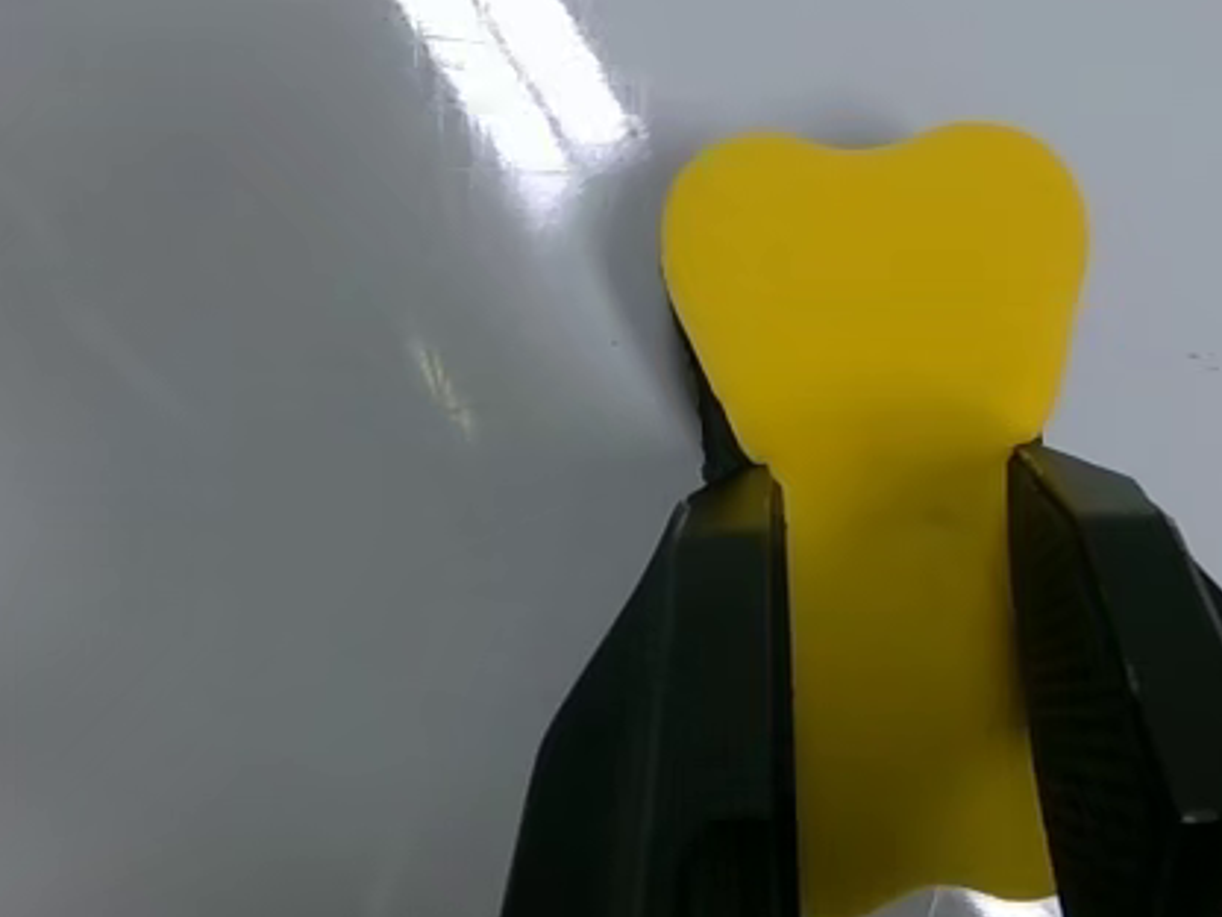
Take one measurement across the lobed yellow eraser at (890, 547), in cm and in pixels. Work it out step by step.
Actual span ≈ 6.2 cm
Endpoints: (868, 147), (910, 895)
Span in the image = √((910 − 868)² + (895 − 147)²) = 749 px
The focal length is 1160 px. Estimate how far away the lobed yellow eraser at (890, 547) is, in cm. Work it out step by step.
Distance = focal length × actual span ÷ span in the image = 1160 × 6.2 ÷ 749 = 9.6 cm
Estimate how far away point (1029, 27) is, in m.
0.121
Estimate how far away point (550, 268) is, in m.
0.111
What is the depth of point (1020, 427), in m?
0.098
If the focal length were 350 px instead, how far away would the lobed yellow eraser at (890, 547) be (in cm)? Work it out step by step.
Distance = focal length × actual span ÷ span in the image = 350 × 6.2 ÷ 749 = 2.9 cm
